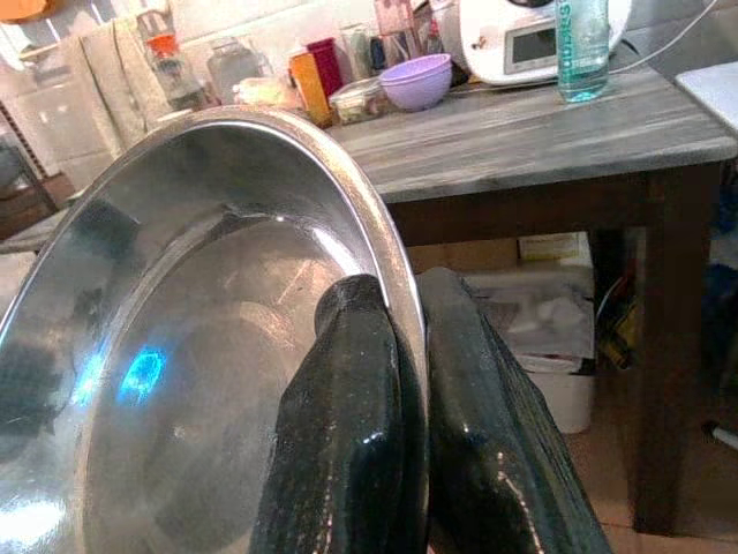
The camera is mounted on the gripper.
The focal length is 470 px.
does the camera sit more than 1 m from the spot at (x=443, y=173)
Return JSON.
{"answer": false}
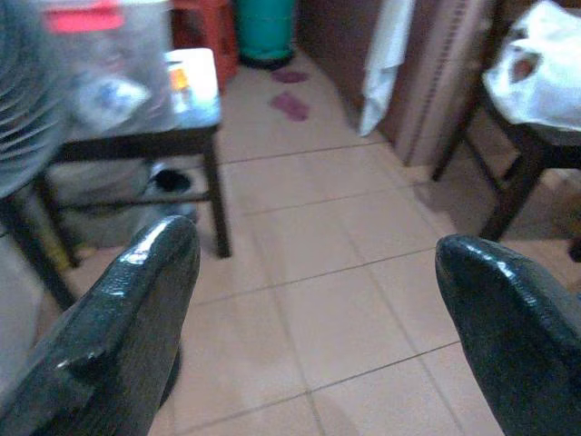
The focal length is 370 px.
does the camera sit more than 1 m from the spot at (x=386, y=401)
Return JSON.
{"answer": false}
